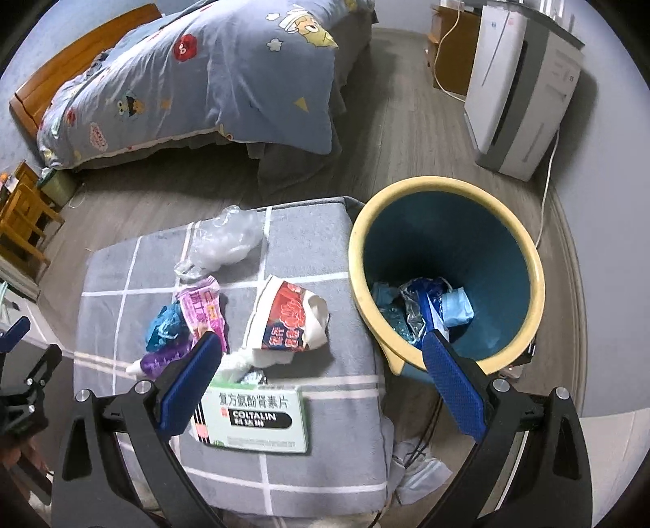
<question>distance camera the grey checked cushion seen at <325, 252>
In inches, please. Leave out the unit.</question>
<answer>11.9</answer>
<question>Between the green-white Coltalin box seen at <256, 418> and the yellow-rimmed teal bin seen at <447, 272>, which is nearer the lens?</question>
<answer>green-white Coltalin box</answer>
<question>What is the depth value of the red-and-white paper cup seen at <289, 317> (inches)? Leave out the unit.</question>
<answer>9.5</answer>
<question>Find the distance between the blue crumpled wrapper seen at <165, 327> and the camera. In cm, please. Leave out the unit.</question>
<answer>24.5</answer>
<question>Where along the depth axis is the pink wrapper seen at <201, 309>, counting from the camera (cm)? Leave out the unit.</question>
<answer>27.4</answer>
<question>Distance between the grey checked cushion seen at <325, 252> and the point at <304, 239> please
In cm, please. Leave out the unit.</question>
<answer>3.3</answer>
